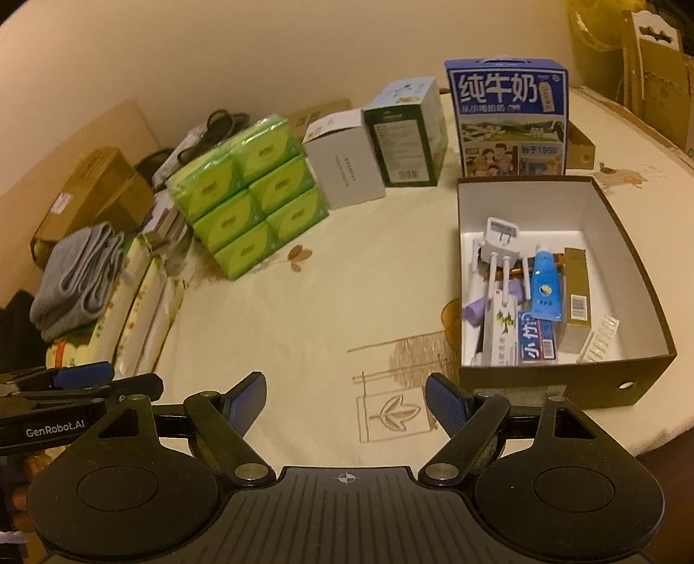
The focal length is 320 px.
- how far away is the spot at x=469, y=239 from the camera in this shot
- ~548 mm
- Between the spot at x=312, y=359 and the spot at x=158, y=231, which is further from where the shot was taken?
- the spot at x=158, y=231
- Does the spot at x=260, y=386 sit beyond the 60 mm mark from the camera? Write 1 for yes and 0 for no.
- 1
- the depth at the spot at x=578, y=82?
- ~922 mm
